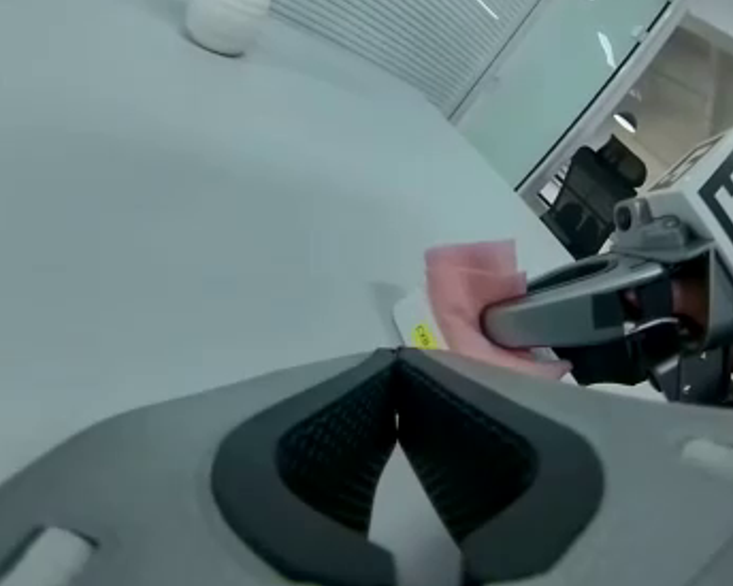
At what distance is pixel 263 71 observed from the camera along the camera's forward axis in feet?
1.240

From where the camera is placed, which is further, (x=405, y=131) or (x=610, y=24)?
(x=610, y=24)

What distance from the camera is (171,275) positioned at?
0.162 metres

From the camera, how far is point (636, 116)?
287.5cm

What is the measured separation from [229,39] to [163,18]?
0.422 ft

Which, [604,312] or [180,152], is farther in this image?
[180,152]

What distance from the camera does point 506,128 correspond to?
5.646 ft

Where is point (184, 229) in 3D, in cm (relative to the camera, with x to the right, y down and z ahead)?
(-11.0, -3.3, 18.2)

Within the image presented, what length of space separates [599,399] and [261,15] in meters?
0.506

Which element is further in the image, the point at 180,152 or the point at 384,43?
the point at 384,43

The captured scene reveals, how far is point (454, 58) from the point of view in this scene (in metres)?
0.936

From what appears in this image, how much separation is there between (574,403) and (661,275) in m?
0.124

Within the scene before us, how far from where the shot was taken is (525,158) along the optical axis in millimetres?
1772

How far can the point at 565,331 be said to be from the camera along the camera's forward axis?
159mm

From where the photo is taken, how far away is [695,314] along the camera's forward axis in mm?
135

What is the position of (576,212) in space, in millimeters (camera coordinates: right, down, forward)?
(1247, -423, 1636)

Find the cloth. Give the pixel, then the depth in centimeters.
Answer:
[469,282], 18.8 centimeters

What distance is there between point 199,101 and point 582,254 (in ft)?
6.737
